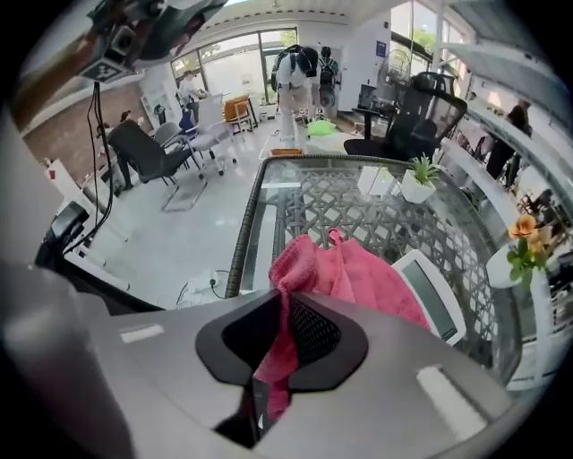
**How far does the camera sit from the dark lattice-topped table at (377,202) (cm)? Number only.**
23.2

**Of the spot at (407,204) and the spot at (190,246), is the latter farther from the camera? Write 1 for yes and 0 for no.**
1

**am i right that the spot at (166,184) is further from camera than the spot at (384,169)
Write 1 for yes and 0 for no.**
1

**What is the depth value of the spot at (297,229) (cm)? Number only.**
20.5

**Can you tell how far the spot at (356,179) is from the camera (cm)? Number only.**
27.2

**Depth of the spot at (228,204) from the viewer (cm)? Number only.**
117.5

